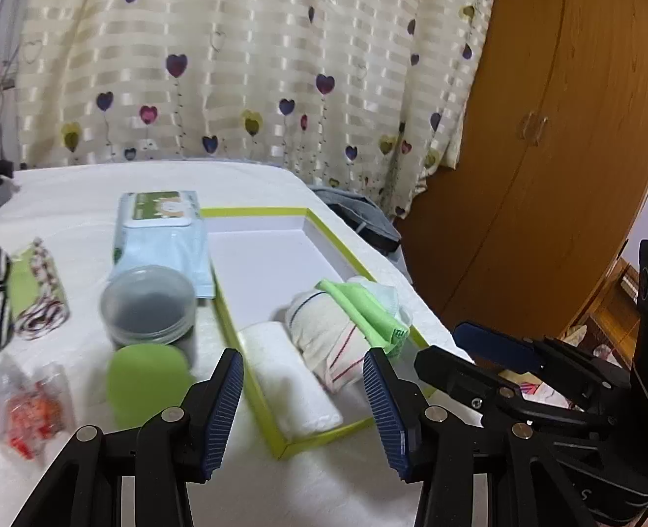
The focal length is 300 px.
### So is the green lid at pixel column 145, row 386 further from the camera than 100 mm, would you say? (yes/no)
yes

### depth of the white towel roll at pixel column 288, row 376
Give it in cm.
That's 19.8 cm.

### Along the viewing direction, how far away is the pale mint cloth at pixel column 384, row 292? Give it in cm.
It's about 26.5 cm away.

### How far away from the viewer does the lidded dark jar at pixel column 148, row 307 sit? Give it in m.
I'd estimate 0.172 m.

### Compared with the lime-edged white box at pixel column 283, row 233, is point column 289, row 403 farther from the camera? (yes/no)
no

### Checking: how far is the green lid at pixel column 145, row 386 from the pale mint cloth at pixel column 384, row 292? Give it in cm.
20.4 cm

